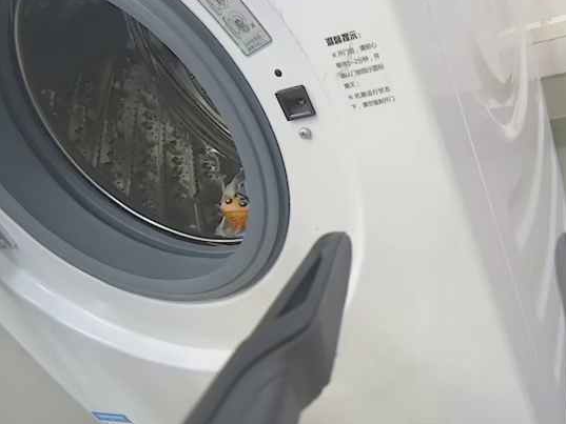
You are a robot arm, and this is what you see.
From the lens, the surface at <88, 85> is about sixty-six centimetres away.
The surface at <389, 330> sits forty centimetres from the camera.
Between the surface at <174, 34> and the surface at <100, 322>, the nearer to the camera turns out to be the surface at <174, 34>.
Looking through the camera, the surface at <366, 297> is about thirty-nine centimetres away.
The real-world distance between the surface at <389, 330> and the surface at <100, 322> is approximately thirty-one centimetres.
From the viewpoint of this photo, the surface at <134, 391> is sixty-three centimetres away.
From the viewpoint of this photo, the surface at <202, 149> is seventy-six centimetres away.
